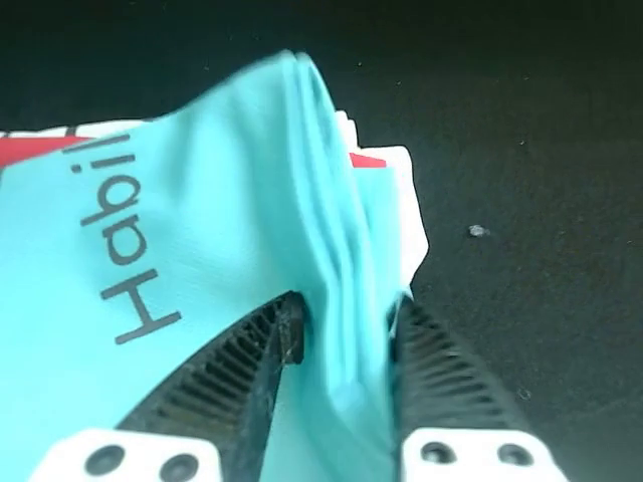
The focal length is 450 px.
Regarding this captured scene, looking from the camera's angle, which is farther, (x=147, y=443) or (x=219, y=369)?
(x=219, y=369)

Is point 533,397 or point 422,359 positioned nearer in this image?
point 422,359

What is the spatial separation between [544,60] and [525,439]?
240mm

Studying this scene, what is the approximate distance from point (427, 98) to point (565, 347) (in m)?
0.145

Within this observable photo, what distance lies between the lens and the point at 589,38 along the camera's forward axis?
0.266 m

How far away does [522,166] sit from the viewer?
0.242 meters

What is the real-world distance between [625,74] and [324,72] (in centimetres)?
18.5

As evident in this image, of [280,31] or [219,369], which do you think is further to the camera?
[280,31]

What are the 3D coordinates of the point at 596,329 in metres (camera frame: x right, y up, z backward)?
(0.139, -0.046, -0.237)

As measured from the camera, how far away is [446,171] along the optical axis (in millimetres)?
230

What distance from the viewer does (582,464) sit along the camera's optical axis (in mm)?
224

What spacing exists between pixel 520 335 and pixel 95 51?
23.8cm

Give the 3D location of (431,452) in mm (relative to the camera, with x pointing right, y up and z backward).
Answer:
(17, -35, -76)

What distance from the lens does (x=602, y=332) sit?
23.8 centimetres

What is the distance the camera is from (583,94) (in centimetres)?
25.8

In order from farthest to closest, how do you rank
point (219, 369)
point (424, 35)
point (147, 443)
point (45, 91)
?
point (424, 35) → point (45, 91) → point (219, 369) → point (147, 443)

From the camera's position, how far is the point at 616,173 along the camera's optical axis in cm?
25.5

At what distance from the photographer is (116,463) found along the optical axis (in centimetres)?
7.4

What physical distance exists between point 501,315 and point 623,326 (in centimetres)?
7.3

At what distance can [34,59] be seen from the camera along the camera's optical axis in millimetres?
192

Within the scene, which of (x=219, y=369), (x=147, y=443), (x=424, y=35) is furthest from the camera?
(x=424, y=35)

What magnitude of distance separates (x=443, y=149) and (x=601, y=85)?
0.112 metres

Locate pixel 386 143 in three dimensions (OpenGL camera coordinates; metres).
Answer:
(0.028, 0.049, -0.224)
